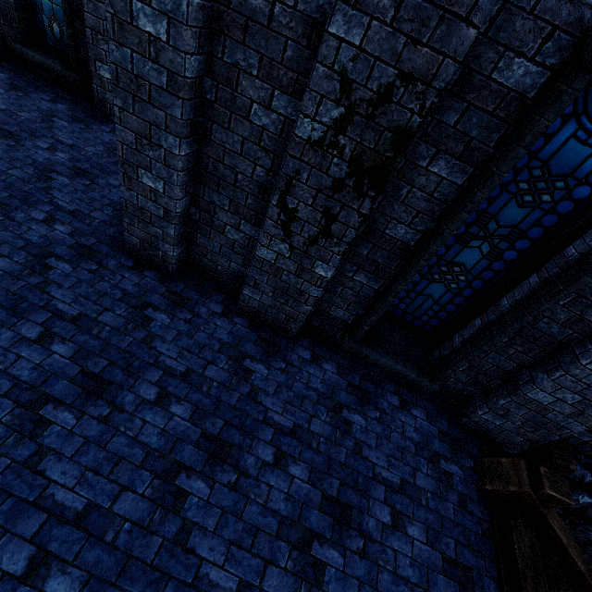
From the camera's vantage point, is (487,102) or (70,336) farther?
(70,336)

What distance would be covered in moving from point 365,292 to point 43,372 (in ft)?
12.4

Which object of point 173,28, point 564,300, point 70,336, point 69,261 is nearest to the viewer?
point 173,28

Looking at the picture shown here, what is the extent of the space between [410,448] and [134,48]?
5438 mm

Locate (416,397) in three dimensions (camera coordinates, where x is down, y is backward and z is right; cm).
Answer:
(159, -463, 189)

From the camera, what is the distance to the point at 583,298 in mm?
3074

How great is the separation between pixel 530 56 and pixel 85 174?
6432 mm

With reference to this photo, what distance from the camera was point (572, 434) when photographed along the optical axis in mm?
3908

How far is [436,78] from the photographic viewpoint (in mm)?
2168

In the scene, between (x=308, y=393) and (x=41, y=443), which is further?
(x=308, y=393)

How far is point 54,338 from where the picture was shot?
3.39 metres

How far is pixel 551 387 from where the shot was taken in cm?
354

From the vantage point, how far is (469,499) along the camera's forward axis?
3824 millimetres

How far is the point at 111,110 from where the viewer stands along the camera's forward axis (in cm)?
671

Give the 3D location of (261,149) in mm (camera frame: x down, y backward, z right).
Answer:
(-1580, -3189, -374)

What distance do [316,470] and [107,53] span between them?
8.42 meters

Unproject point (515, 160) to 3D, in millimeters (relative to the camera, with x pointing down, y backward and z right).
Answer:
(-1065, -2326, 1726)

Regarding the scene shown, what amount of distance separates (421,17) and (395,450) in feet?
14.4

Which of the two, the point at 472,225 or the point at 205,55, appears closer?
the point at 205,55

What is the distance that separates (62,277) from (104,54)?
512 cm

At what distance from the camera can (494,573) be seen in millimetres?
3350

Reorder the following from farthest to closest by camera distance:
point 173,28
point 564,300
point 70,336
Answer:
point 70,336, point 564,300, point 173,28

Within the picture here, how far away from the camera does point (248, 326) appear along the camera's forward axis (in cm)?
441
